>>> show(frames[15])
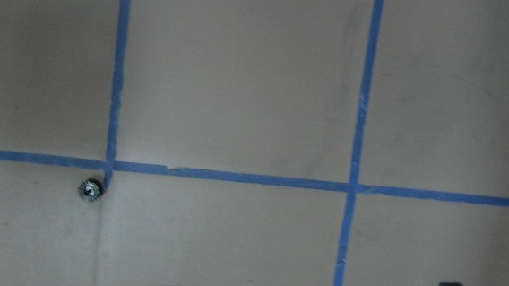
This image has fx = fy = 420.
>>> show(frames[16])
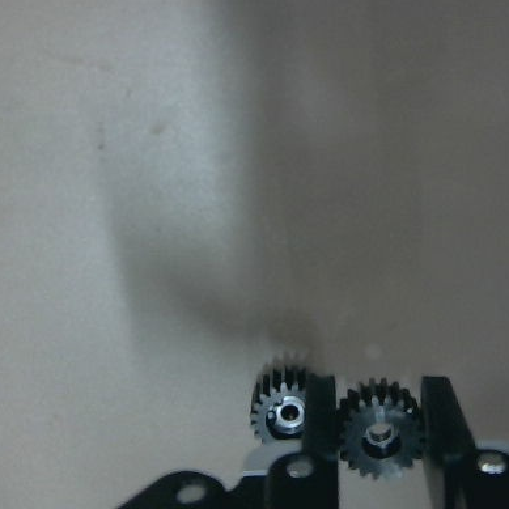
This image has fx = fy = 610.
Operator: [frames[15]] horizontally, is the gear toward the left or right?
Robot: Left.
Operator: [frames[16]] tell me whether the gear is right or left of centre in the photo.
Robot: Right.
